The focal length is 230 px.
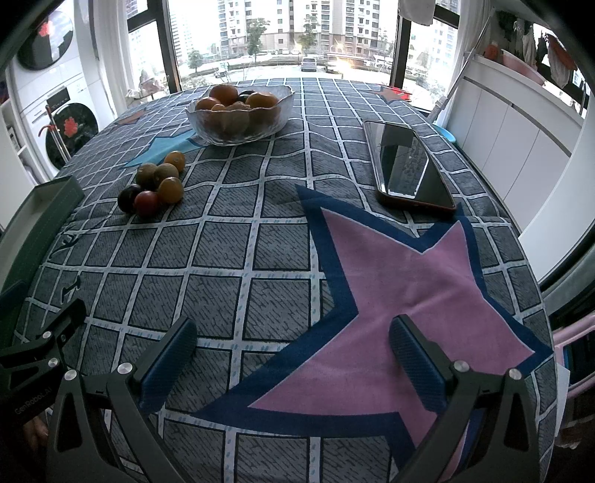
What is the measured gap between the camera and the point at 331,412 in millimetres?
86

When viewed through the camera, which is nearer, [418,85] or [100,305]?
[100,305]

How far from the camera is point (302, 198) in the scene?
0.16 m

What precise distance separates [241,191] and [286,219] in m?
0.05

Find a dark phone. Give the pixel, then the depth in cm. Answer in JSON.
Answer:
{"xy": [409, 167], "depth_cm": 18.6}

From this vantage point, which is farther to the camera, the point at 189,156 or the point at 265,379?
the point at 189,156

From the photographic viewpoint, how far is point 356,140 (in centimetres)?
23.0

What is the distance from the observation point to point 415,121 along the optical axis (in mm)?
275

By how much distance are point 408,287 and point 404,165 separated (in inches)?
5.12

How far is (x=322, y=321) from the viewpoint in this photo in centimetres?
11.4

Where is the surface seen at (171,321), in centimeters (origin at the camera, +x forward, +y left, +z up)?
(11.3, 6.9, -3.9)

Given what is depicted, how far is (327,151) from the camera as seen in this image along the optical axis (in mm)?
204

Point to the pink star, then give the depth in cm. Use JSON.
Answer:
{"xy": [391, 297], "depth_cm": 11.9}

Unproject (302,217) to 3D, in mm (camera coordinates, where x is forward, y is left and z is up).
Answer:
(156, -7, 25)

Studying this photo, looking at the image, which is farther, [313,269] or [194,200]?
[194,200]

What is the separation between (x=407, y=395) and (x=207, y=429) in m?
0.10

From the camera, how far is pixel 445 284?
0.12m

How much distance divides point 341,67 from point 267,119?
214.9 cm

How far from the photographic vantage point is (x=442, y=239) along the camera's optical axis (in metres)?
0.14
